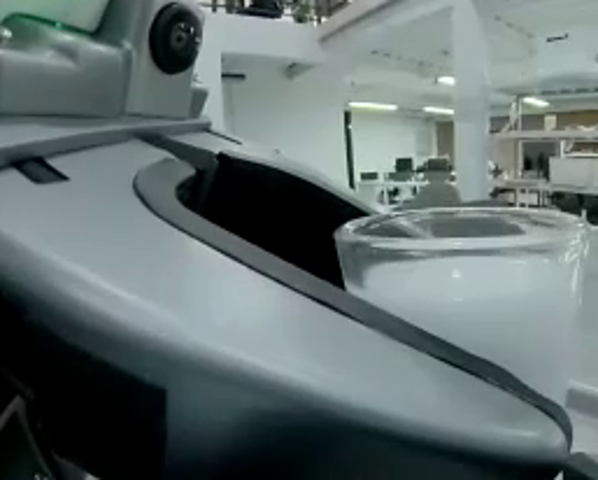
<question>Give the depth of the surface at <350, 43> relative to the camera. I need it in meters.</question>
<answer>Its depth is about 4.16 m.</answer>
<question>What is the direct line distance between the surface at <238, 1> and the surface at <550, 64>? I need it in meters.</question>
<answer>Somewhere around 4.24 m.</answer>
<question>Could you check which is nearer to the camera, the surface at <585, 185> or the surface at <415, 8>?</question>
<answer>The surface at <585, 185> sits closer.</answer>
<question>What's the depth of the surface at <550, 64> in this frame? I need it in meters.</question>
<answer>That's 1.99 m.</answer>
